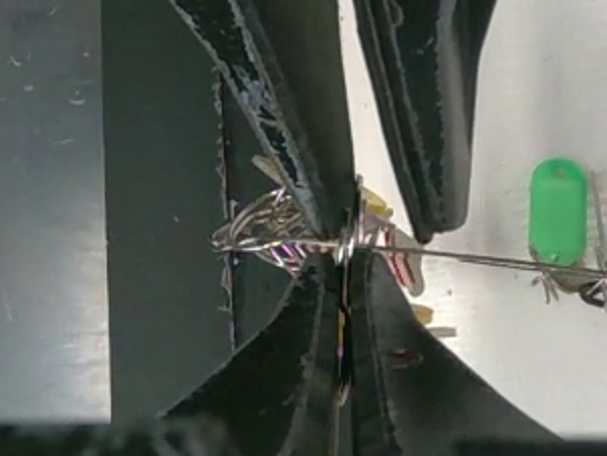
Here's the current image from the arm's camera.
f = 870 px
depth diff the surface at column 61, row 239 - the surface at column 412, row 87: 33.1 cm
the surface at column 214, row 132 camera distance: 42.0 cm
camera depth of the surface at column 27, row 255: 45.6 cm
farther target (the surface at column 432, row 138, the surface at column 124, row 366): the surface at column 124, row 366
